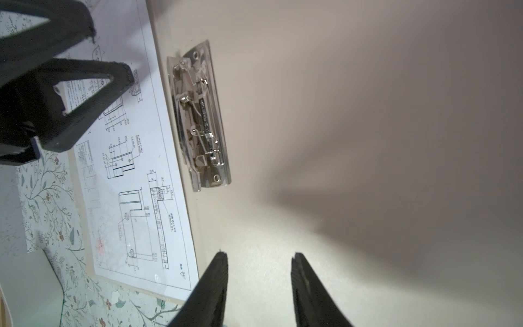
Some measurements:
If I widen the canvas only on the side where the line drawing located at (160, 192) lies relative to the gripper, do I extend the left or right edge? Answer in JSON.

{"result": "left"}

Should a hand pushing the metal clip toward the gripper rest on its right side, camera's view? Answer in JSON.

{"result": "no"}

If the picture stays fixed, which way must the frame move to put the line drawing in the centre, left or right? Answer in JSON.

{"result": "left"}

